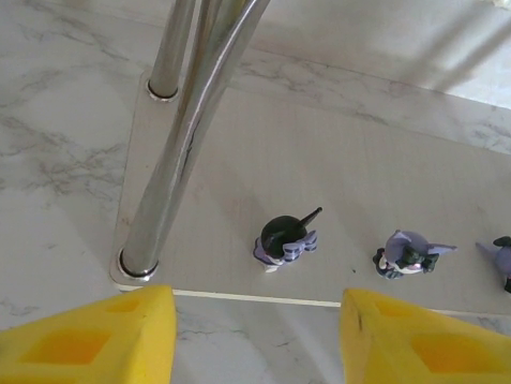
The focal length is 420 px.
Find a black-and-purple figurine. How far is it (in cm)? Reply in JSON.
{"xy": [284, 238], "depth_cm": 29.8}
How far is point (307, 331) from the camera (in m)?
0.39
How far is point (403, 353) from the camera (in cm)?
6.4
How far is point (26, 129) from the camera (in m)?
0.39
